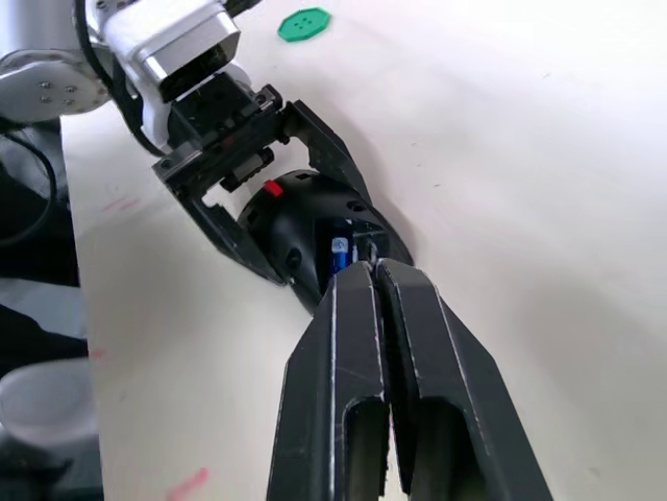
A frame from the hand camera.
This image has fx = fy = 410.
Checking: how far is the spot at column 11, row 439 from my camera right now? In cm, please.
about 32 cm
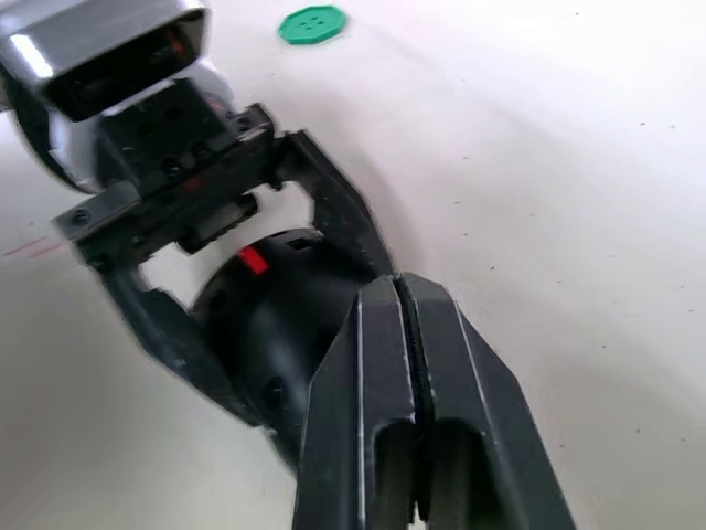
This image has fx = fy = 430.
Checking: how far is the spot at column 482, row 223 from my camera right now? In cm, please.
about 17 cm
